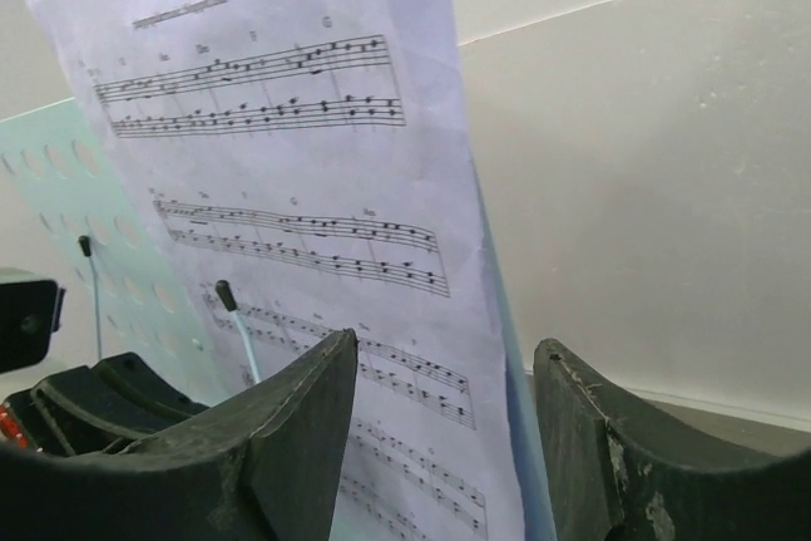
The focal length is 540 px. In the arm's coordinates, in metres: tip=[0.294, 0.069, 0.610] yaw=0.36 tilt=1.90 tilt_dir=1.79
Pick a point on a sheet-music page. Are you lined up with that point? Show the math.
Sheet-music page: at (268, 87)
Where the gripper would land, going straight down: (484, 420)
Error right in the image ≈ -0.024 m
Error up in the image ≈ 0.039 m
Image right, in the arm's axes = (cos(yaw), sin(yaw)) = (cos(0.36), sin(0.36)) = (0.936, 0.352)
Image up, in the arm's axes = (-sin(yaw), cos(yaw)) = (-0.352, 0.936)
Move = error right · image right + error up · image up = -0.024 · (0.936, 0.352) + 0.039 · (-0.352, 0.936) = (-0.036, 0.028) m
Goal = tip + move = (0.294, 0.069) + (-0.036, 0.028) = (0.258, 0.097) m
Length of the move = √((-0.036)² + 0.028²) = 0.046 m
Lined up (within 0.02 m)? 0.046 ≥ 0.02, so no
